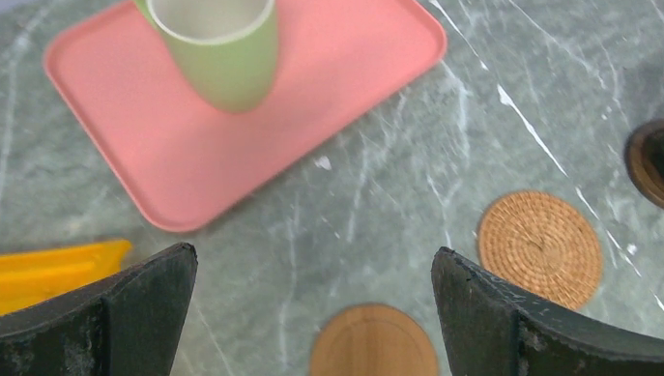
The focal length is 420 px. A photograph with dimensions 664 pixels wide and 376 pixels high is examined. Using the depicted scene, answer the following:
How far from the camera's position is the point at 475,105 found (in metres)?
0.376

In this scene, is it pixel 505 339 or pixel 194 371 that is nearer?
pixel 505 339

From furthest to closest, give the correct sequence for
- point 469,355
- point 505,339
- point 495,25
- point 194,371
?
point 495,25, point 194,371, point 469,355, point 505,339

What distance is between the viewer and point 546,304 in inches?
3.59

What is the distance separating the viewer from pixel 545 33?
41.1cm

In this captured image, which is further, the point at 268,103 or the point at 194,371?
the point at 268,103

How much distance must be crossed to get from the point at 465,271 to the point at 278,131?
263mm

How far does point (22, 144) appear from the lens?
33.9 cm

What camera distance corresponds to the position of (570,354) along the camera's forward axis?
6.3cm

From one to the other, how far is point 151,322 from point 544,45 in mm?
425

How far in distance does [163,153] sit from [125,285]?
26.1 cm

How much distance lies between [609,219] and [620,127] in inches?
3.64

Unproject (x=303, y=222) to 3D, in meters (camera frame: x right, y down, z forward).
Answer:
(-0.023, 0.028, 0.328)

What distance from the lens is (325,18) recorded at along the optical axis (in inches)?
15.64

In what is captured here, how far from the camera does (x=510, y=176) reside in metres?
0.353

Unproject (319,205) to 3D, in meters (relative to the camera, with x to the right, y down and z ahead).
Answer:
(-0.010, 0.014, 0.335)

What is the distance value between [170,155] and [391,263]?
0.650 feet

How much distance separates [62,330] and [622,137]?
1.428 ft

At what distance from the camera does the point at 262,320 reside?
0.985 ft

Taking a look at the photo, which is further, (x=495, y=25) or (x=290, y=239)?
(x=495, y=25)

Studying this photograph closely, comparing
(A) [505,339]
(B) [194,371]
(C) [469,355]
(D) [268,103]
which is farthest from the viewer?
(D) [268,103]

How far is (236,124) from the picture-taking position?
1.159ft

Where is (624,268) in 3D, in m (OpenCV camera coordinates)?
(0.234, 0.064, 0.329)
